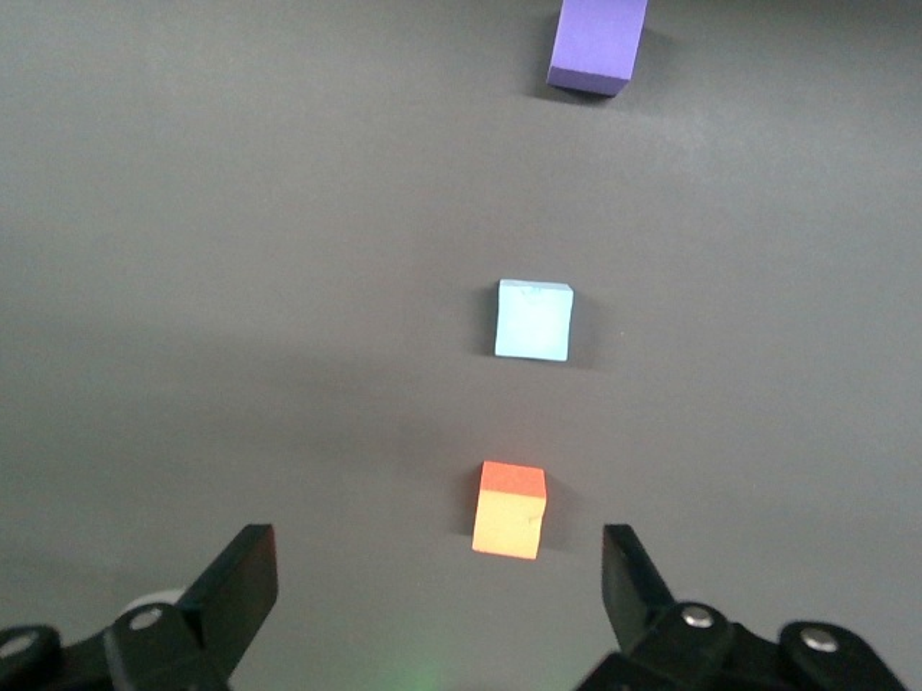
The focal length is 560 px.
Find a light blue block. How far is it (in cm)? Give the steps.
Position in the image: (533, 324)
Edges: (530, 357), (536, 282)
Size in pixels = sqrt((536 - 530)^2 + (357 - 282)^2) = 75 px
Real size: about 6.2 cm
Depth = focal length * real size / size in pixels = 560 * 6.2 / 75 = 46.3 cm
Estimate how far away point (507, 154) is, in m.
0.497
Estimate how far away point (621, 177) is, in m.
0.494
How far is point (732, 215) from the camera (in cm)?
49.4
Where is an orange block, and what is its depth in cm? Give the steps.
Position in the image: (513, 493)
Edges: (503, 555), (517, 465)
Size in pixels = sqrt((517 - 503)^2 + (555 - 465)^2) = 91 px
Real size: about 8.5 cm
Depth = focal length * real size / size in pixels = 560 * 8.5 / 91 = 52.3 cm
